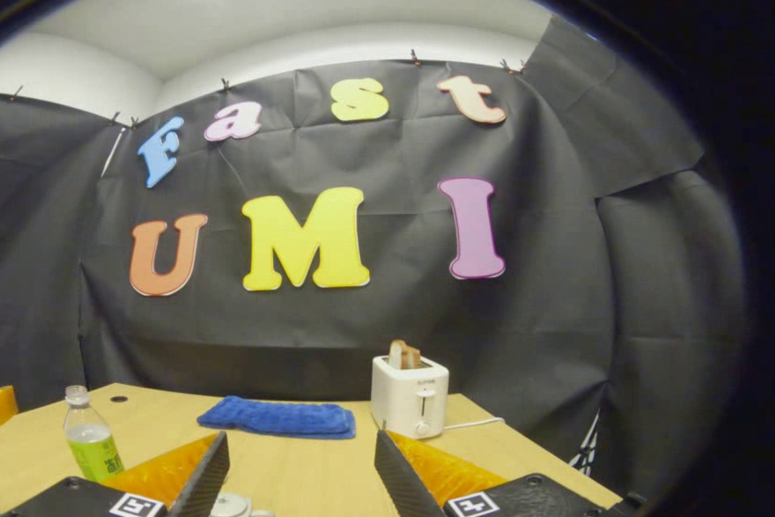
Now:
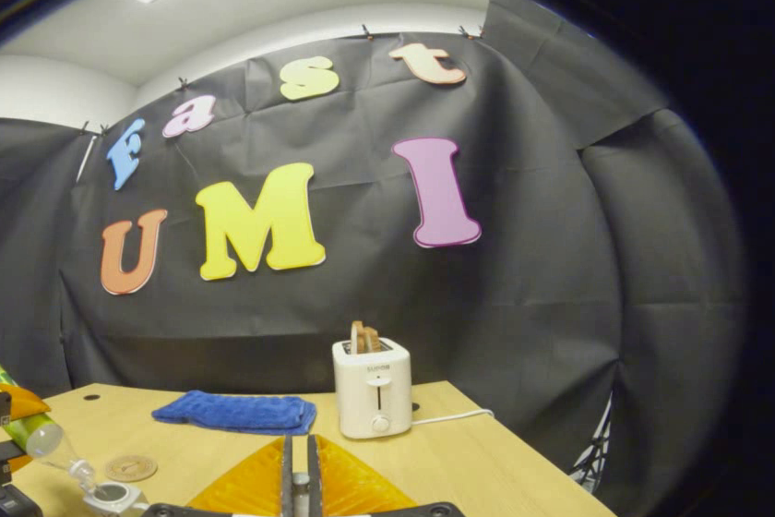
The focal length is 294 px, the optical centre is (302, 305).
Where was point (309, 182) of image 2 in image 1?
[358, 207]
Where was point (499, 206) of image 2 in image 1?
[522, 244]
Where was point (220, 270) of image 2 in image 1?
[265, 283]
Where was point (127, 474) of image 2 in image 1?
hidden
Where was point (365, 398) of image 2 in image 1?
[413, 406]
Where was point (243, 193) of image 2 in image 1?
[292, 210]
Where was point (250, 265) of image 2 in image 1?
[296, 280]
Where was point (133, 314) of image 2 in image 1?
[166, 316]
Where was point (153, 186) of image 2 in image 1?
[192, 189]
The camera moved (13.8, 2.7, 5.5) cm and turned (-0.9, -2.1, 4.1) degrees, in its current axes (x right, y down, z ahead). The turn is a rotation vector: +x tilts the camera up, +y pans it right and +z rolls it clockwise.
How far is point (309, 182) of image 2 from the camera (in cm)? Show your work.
In image 1: (358, 207)
Lens distortion: too large to triangulate
Depth ≈ 68.3 cm
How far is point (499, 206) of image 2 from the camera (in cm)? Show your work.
In image 1: (522, 244)
Lens distortion: too large to triangulate
Depth ≈ 52.1 cm
